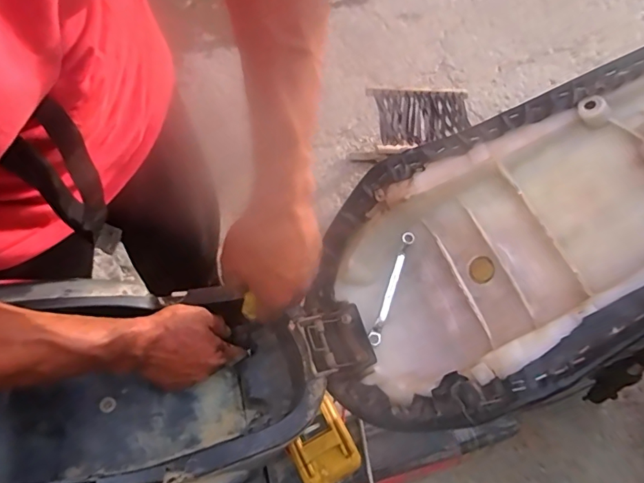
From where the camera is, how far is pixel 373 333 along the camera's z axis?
1.811ft

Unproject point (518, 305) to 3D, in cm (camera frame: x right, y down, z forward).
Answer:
(19.6, 6.4, 46.8)

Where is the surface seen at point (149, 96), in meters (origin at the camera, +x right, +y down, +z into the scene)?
(-0.204, -0.171, 0.552)

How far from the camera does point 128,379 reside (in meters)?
0.52

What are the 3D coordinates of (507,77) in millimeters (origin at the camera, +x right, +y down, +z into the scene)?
(814, -718, 2049)

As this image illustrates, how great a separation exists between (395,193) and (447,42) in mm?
1919

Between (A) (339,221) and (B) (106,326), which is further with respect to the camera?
(A) (339,221)

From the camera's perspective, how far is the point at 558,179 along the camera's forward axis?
49.4 cm

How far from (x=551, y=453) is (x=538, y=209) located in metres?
0.94

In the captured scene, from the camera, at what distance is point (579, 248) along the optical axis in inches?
17.93

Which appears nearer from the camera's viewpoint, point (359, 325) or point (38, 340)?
point (38, 340)

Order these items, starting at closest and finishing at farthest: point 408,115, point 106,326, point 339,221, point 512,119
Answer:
point 106,326 < point 512,119 < point 339,221 < point 408,115

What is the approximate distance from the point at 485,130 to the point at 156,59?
39.1 centimetres

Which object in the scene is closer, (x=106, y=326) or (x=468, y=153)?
(x=106, y=326)

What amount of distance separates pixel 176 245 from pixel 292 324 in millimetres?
359

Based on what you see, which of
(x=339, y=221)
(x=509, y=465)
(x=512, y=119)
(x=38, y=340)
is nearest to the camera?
(x=38, y=340)

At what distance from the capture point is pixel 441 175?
50.9 cm

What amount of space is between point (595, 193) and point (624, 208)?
0.03 meters

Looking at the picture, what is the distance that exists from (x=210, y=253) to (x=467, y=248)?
0.57 m

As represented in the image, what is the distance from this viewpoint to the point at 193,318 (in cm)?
52.2

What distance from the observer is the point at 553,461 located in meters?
1.15

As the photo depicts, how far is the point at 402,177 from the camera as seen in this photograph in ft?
1.74

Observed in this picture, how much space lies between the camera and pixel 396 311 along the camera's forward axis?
57.4cm
